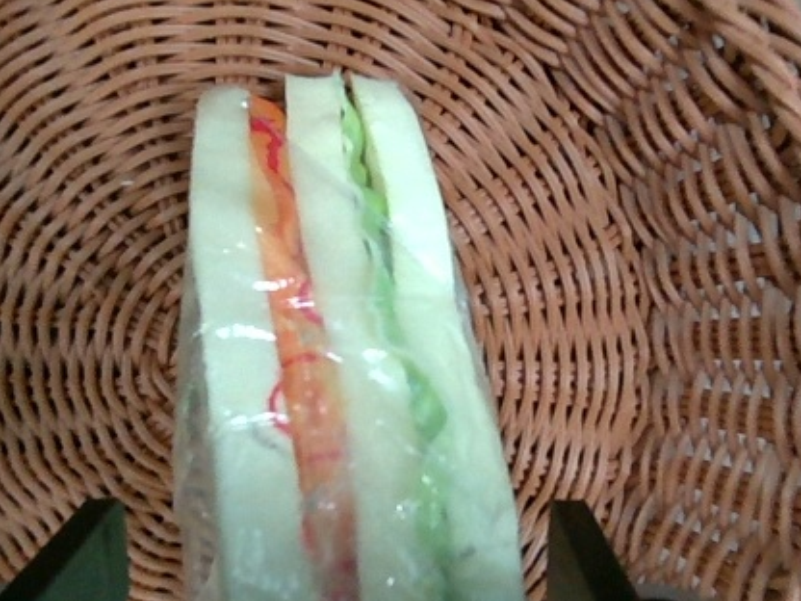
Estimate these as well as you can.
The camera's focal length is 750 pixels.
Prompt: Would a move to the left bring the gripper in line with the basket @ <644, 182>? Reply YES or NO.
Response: NO.

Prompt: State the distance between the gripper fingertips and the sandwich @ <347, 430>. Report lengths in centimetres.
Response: 5.3 cm.

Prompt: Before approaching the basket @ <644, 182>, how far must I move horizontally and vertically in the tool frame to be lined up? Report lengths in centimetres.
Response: Right 7.6 cm; up 7.3 cm.

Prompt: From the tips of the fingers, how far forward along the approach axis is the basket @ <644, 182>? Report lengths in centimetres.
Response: 4.0 cm.

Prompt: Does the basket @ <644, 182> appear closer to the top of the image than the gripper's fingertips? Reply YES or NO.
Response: YES.

